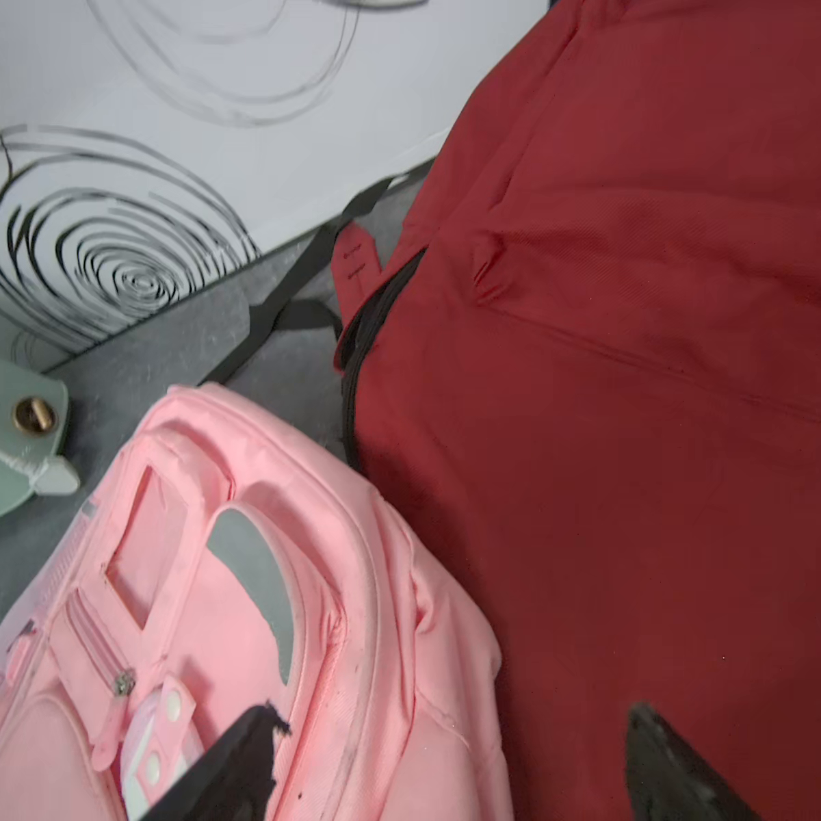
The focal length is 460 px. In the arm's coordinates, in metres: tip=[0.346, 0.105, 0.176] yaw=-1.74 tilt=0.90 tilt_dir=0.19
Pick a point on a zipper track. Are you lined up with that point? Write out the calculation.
Zipper track: pixel (367, 320)
Spot straight below the gripper: (568, 639)
Gap right in the picture ≈ -0.124 m
Gap up in the picture ≈ 0.180 m
Picture right, in the arm's axes = (cos(yaw), sin(yaw)) = (cos(-1.74), sin(-1.74)) = (-0.168, -0.986)
Picture up, in the arm's axes = (-sin(yaw), cos(yaw)) = (0.986, -0.168)
Move = gap right × picture right + gap up × picture up = -0.124 × (-0.168, -0.986) + 0.180 × (0.986, -0.168) = (0.198, 0.092) m
Goal = tip + move = (0.346, 0.105) + (0.198, 0.092) = (0.544, 0.197) m
Distance to move = √(0.198² + 0.092²) = 0.218 m
Lined up (within 0.02 m)? 0.218 ≥ 0.02, so no
